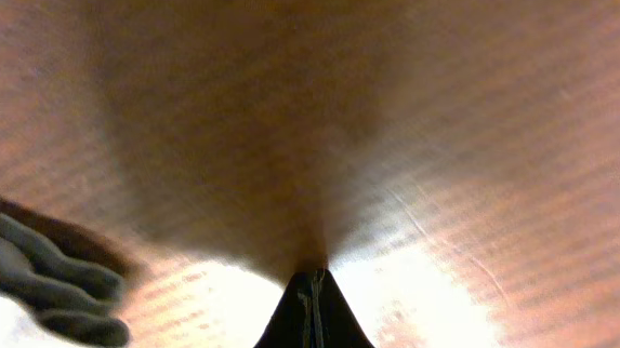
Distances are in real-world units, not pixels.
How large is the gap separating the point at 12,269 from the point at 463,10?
0.11 metres

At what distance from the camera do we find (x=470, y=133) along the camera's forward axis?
0.268ft

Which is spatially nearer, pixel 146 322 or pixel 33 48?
pixel 33 48

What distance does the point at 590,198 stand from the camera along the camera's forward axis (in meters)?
0.09

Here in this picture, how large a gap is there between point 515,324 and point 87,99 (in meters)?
0.13

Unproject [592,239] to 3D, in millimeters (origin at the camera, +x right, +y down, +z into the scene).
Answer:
(78, 18, 97)

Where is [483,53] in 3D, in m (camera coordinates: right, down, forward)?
(0.037, -0.026, 0.074)

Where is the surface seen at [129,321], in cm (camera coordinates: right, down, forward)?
(-5.2, 4.2, 10.0)

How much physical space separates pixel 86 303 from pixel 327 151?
2.78 inches

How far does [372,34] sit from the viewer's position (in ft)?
0.23

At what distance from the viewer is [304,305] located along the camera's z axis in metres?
0.07

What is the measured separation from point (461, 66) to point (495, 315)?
0.08m

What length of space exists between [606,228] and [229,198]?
3.98 inches

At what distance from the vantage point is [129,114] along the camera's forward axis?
0.07 m

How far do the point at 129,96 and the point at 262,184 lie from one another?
0.112 feet

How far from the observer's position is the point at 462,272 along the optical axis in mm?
99

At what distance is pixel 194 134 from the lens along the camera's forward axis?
0.254 ft

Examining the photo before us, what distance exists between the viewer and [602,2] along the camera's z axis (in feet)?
0.23

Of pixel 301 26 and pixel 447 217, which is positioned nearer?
pixel 301 26

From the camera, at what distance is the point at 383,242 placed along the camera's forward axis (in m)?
0.09

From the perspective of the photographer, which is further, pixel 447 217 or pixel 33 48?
pixel 447 217
